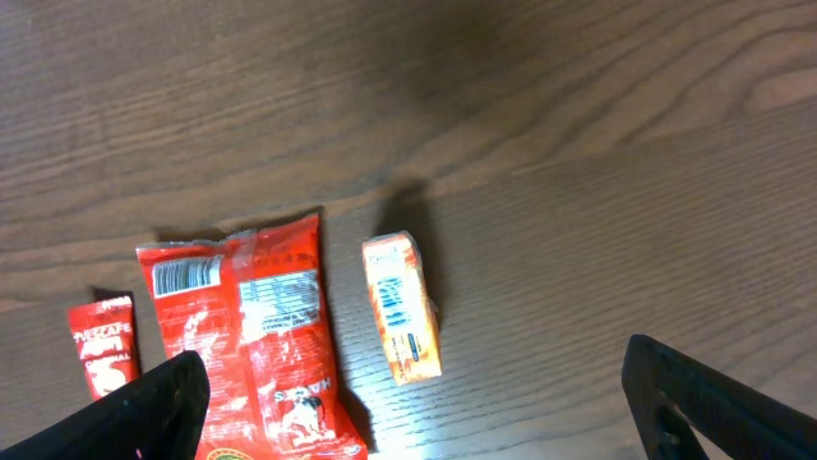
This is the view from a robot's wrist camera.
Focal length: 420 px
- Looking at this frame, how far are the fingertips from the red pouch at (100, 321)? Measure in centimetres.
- 25.3 cm
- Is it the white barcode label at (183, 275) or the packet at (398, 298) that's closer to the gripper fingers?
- the packet
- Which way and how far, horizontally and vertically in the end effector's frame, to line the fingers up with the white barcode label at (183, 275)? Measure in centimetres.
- left 12.7 cm and down 5.1 cm
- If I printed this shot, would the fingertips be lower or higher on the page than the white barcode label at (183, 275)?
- lower
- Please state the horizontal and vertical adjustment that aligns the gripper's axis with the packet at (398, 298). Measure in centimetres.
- left 0.4 cm and down 4.7 cm
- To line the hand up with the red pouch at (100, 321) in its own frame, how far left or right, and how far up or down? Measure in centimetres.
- left 19.3 cm and down 8.9 cm
